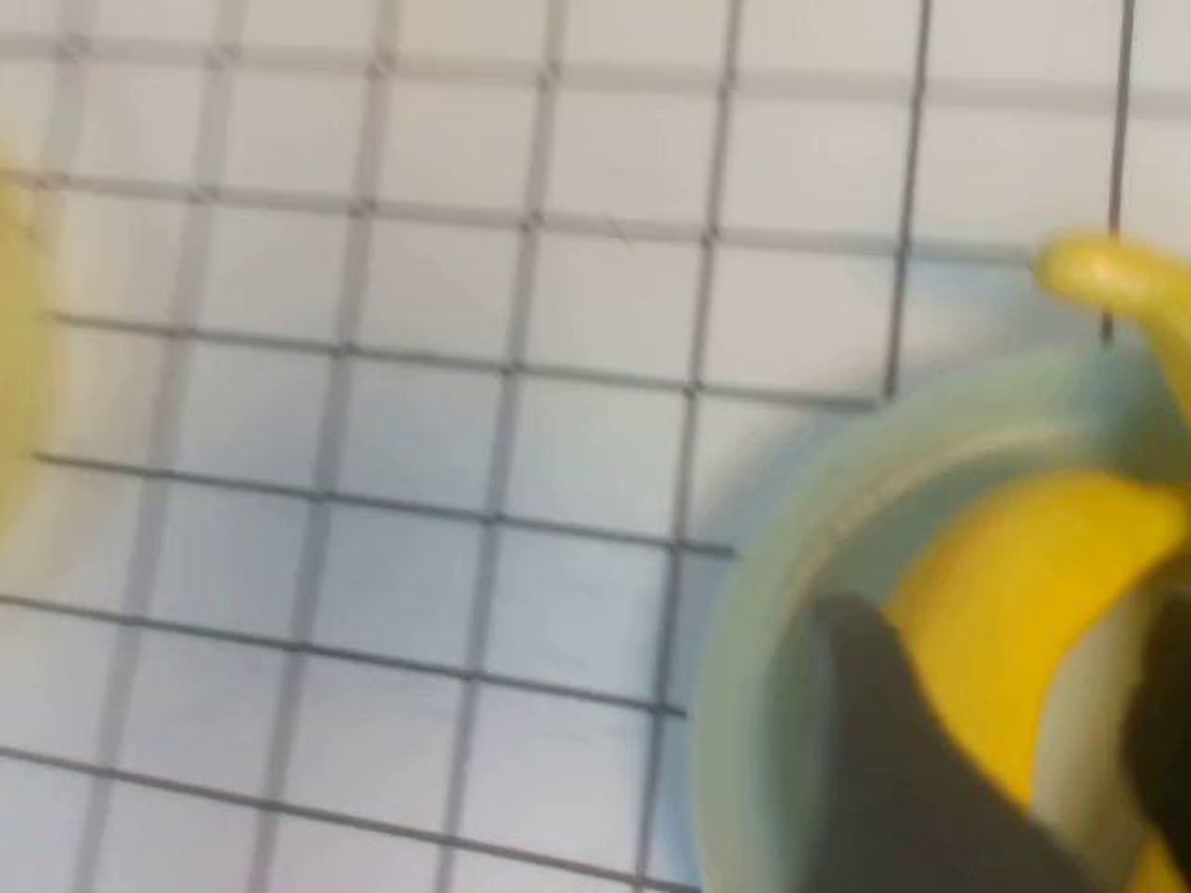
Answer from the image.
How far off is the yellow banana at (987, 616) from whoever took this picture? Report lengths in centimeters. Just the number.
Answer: 23.0
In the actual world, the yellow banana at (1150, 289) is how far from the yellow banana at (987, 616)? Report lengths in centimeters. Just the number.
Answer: 8.1
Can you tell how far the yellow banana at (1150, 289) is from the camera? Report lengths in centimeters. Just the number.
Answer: 24.5
